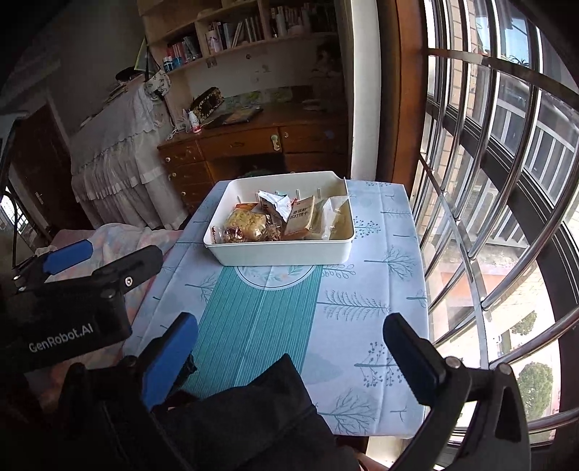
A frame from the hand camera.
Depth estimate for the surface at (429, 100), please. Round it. about 48 centimeters
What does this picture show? It shows a robot gripper's view of a room where a white container of wrapped packets sits on a covered table next to a window.
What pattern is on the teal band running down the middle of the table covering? Stripes
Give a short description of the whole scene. A table with a pale blue printed covering stands beside a tall barred window, with a white container of packaged items on it. Behind it are a wooden chest of drawers and shelves of books. Dark robotic gripper parts fill the lower part and left side of the view.
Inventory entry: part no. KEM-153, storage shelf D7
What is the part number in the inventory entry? The part number is KEM-153.
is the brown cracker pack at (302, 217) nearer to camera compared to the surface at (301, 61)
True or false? true
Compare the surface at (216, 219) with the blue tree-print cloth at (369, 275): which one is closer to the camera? the blue tree-print cloth at (369, 275)
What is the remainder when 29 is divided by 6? The remainder is 5
